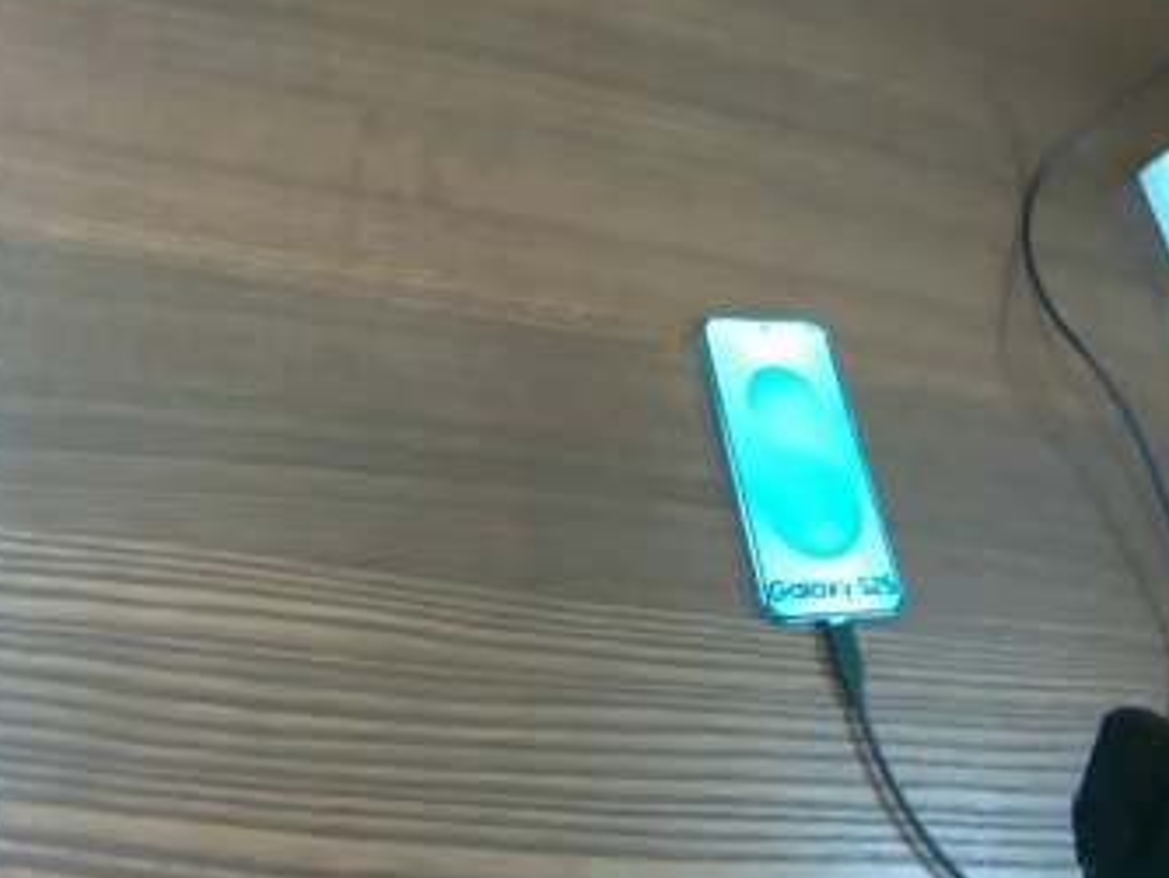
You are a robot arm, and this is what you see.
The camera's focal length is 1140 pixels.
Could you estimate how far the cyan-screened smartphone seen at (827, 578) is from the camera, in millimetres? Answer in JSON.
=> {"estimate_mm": 486}
